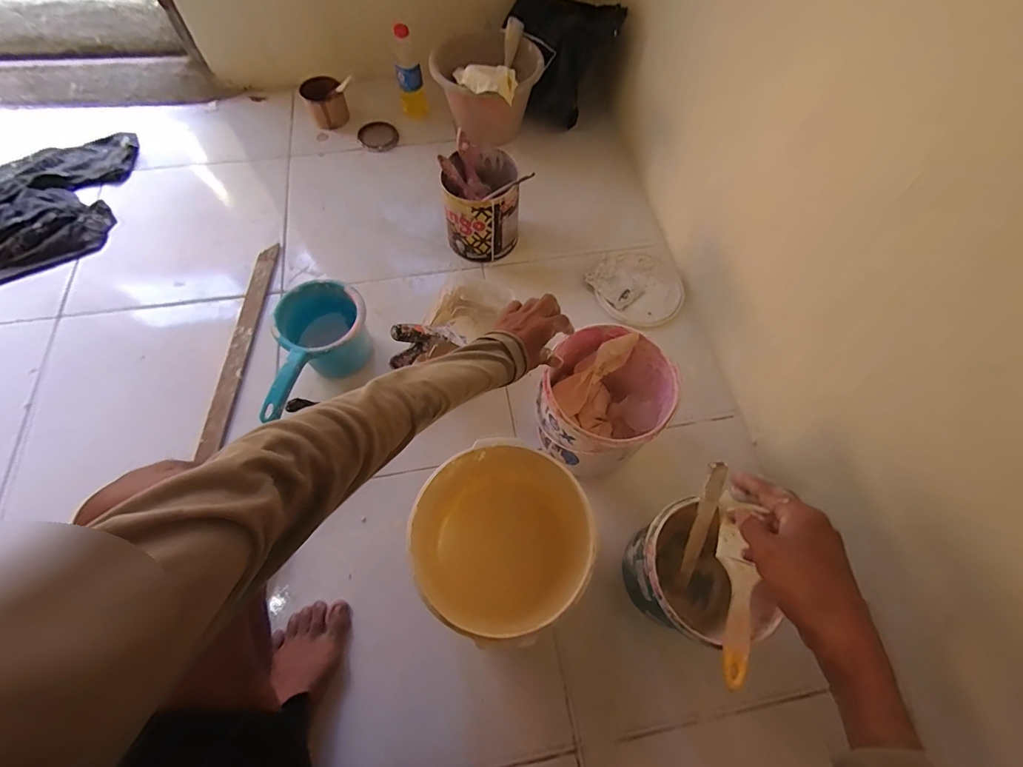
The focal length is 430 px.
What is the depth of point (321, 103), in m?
1.014
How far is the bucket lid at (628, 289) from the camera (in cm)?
87.4
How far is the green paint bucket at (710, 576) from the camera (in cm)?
58.6
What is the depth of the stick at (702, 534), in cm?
54.9
